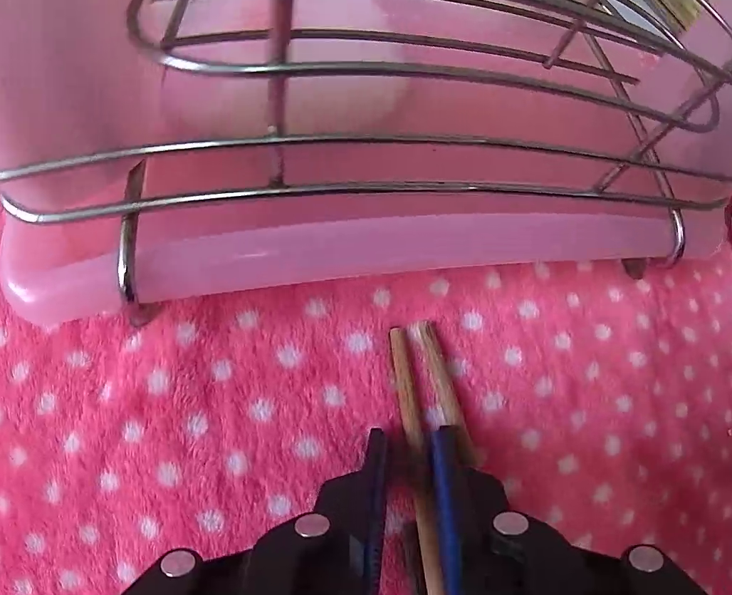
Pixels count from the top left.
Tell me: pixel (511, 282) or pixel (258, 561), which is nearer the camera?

pixel (258, 561)

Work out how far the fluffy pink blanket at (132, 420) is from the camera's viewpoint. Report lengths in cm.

11.2

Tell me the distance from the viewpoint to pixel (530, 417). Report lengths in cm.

13.1

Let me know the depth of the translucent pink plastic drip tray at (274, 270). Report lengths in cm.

10.8

